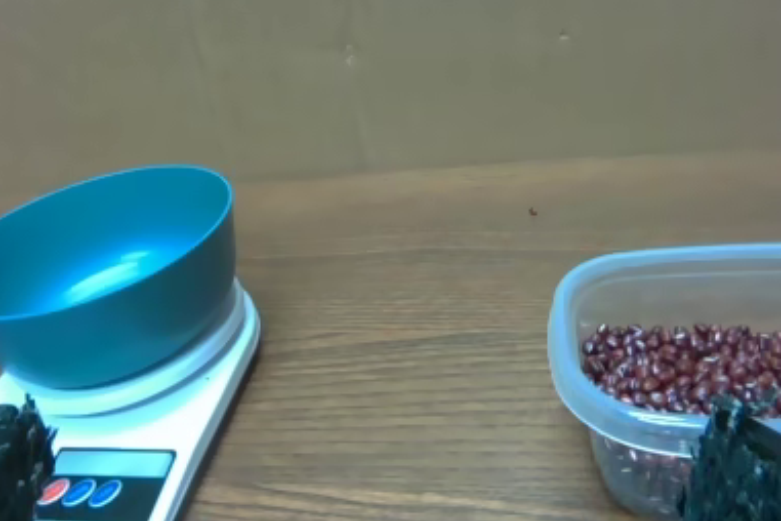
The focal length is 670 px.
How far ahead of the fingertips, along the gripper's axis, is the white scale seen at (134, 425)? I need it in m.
0.191 metres or so.

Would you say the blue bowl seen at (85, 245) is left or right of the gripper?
I'd say left.

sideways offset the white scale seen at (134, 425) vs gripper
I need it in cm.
12.8 centimetres to the left, roughly.

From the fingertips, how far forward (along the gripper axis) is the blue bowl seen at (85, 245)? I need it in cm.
31.8 centimetres in the pointing direction.

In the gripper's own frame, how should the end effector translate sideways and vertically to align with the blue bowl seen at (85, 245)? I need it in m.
It's 0.199 metres to the left and 0.142 metres down.

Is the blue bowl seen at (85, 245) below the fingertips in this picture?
No.

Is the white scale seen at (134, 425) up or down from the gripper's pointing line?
Go down.

